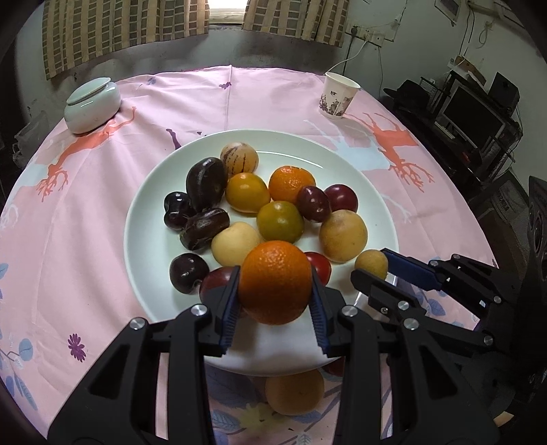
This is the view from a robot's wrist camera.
Input: Estimate how far from the lens point (x=446, y=166) is.
(a) 0.39m (b) 0.71m
Output: (b)
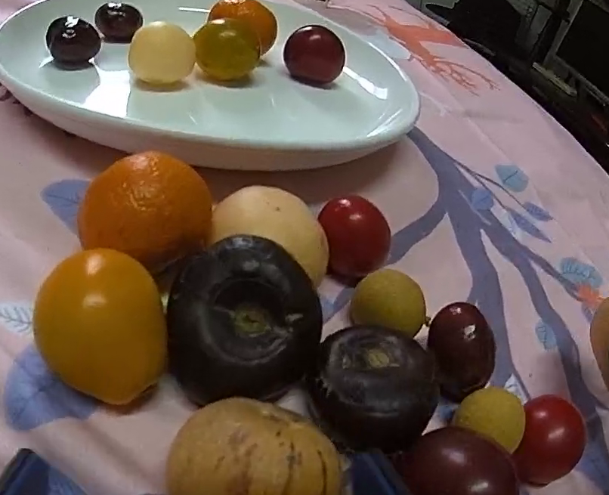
Input: Estimate how far from the lens point (x=446, y=131) is.
(a) 0.54m (b) 0.33m
Output: (b)
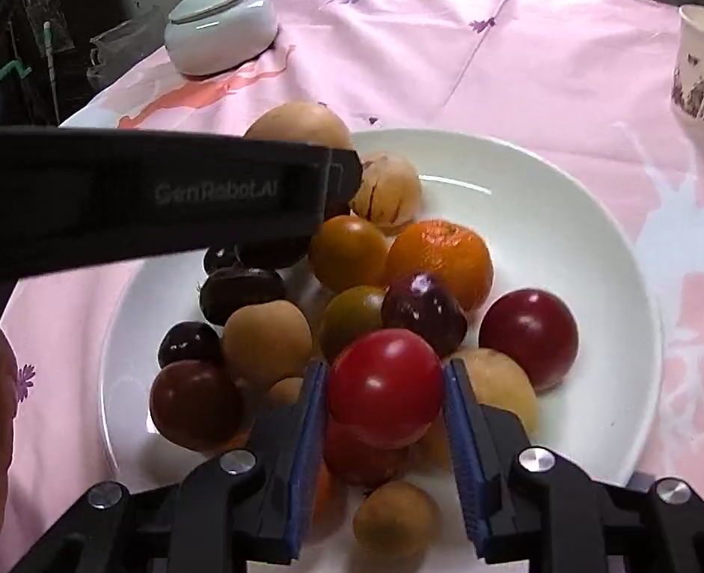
Input: Estimate how far from the lens point (x=159, y=398) is.
(a) 0.08m (b) 0.17m
Output: (b)
